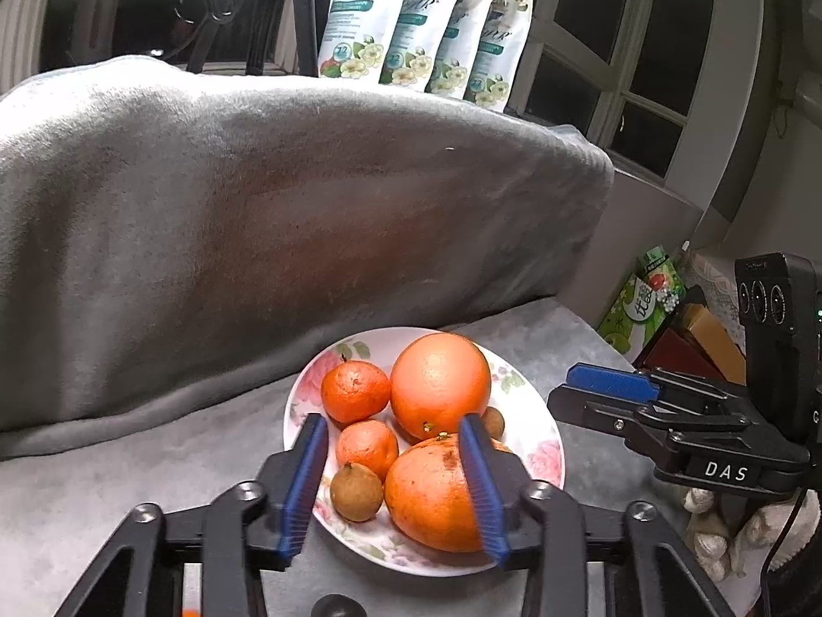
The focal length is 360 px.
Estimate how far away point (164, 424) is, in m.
0.20
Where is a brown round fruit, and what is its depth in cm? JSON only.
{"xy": [356, 491], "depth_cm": 15.6}
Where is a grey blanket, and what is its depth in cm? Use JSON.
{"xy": [152, 240], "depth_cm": 13.5}
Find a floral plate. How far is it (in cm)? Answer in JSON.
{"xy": [532, 433], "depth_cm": 22.8}
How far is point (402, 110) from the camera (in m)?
0.17
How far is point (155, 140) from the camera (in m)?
0.11
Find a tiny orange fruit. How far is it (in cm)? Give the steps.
Pixel: (356, 388)
Endpoints: (324, 407), (384, 373)
Size in pixels = √((384 - 324)² + (407 - 373)²) = 69 px
True size ≈ 3.9 cm
Distance = focal length · true size / size in pixels = 360 · 3.9 / 69 = 20.3 cm
